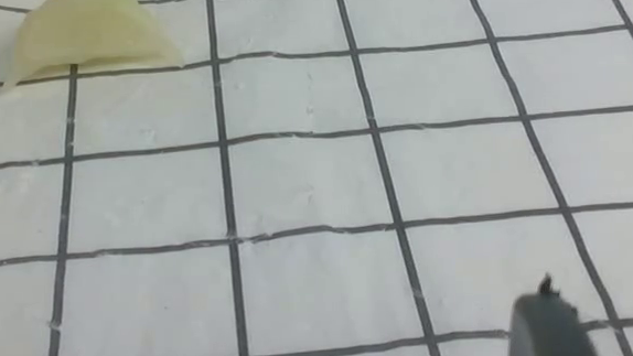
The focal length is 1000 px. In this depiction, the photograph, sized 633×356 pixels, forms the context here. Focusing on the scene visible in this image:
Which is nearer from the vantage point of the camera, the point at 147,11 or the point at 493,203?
the point at 493,203

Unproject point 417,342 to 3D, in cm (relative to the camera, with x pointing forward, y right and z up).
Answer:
(25.9, 2.5, -4.2)

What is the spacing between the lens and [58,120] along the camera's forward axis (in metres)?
0.32

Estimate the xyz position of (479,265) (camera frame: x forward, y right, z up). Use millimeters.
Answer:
(276, 44, -24)

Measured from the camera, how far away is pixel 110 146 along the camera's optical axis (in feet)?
1.01

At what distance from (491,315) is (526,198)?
4.4 centimetres

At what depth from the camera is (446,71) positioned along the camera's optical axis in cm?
33.4

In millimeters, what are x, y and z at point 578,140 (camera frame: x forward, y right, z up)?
(310, 80, 12)

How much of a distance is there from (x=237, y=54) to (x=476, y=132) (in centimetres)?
8.6

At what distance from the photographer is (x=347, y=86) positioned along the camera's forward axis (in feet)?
1.08

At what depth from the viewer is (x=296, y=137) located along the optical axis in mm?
311

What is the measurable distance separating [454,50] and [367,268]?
0.10 meters

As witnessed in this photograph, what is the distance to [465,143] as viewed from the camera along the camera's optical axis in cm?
31.0

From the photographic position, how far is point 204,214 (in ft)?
0.95

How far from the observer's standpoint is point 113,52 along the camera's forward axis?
12.88 inches

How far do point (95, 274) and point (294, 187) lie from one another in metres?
0.06

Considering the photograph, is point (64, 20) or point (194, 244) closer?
point (194, 244)

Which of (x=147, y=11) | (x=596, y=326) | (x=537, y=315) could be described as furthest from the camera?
(x=147, y=11)

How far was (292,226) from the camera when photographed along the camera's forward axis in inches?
11.25

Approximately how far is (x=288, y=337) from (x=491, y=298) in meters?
0.06

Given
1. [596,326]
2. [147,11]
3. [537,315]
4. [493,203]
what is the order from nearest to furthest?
[537,315]
[596,326]
[493,203]
[147,11]

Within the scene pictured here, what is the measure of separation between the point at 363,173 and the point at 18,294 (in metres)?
0.10

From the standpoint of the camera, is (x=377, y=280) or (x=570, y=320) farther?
(x=377, y=280)
